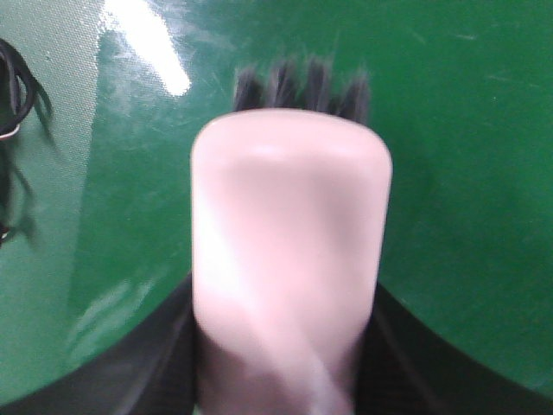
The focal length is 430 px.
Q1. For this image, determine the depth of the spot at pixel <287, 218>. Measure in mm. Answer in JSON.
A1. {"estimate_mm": 88}

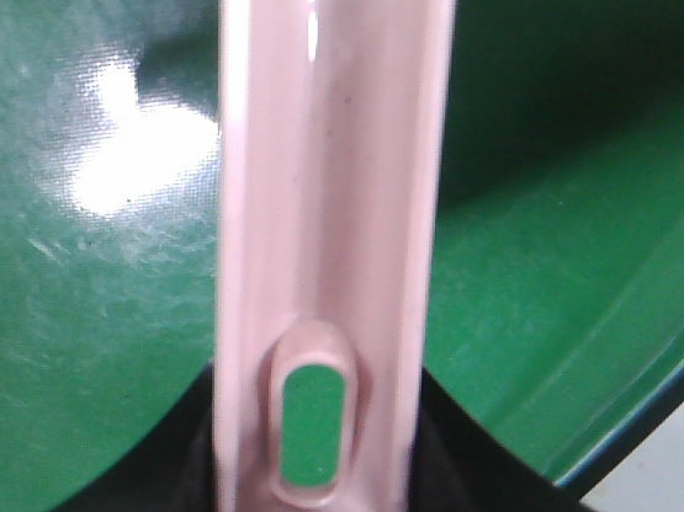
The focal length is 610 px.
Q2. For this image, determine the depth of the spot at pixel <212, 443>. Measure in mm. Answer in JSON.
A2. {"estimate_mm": 85}

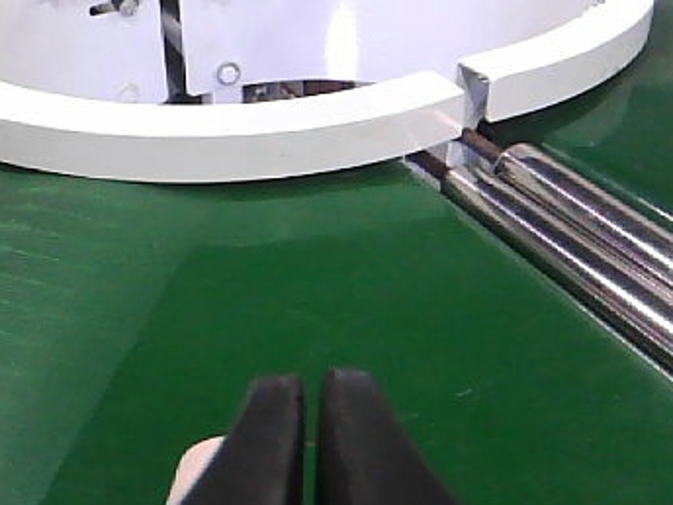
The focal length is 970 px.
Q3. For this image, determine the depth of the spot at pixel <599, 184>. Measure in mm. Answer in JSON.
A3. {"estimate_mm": 590}

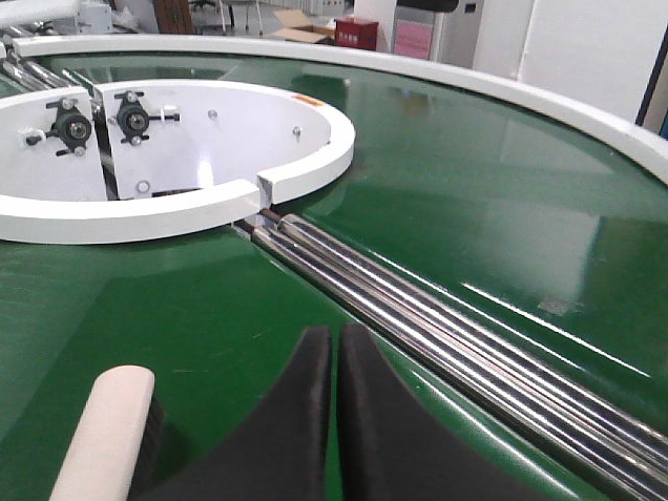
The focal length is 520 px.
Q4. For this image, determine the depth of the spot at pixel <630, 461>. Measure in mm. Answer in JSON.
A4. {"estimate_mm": 371}

